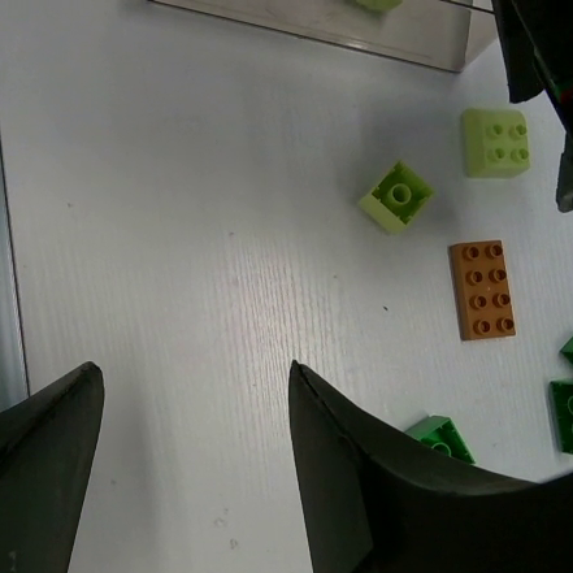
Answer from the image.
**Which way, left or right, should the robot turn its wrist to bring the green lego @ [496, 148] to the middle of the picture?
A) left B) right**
B)

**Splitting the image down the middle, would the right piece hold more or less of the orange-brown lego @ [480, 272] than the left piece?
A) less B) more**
B)

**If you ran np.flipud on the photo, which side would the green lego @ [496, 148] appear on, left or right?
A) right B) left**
A)

